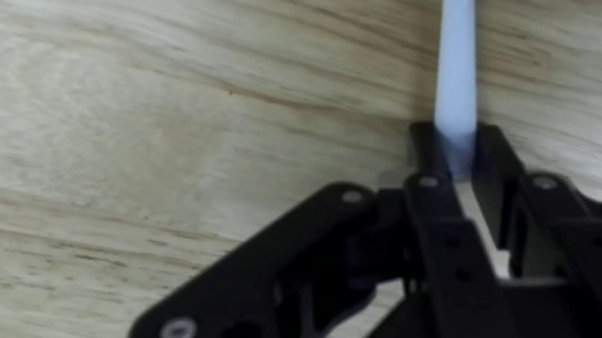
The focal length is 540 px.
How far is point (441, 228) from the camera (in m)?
0.102
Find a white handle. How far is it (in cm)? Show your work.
Location: (455, 112)
Edges: (437, 79), (475, 79)
Apparent size = 475 - 437 = 38 px
Real size ≈ 1.1 cm
Distance = focal length × real size / apparent size = 540 × 1.1 / 38 = 15.6 cm
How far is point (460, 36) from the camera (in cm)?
15.6
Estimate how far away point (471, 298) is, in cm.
8.3
